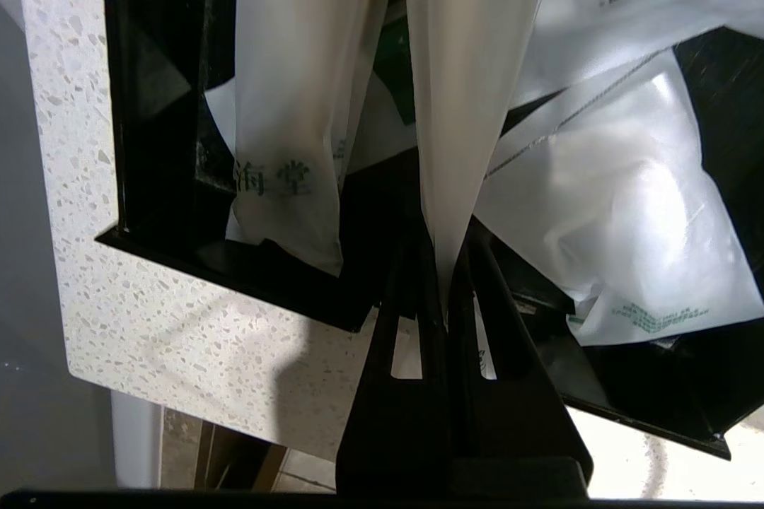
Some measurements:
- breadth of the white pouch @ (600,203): 5.7 centimetres
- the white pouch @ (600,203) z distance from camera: 13.0 centimetres
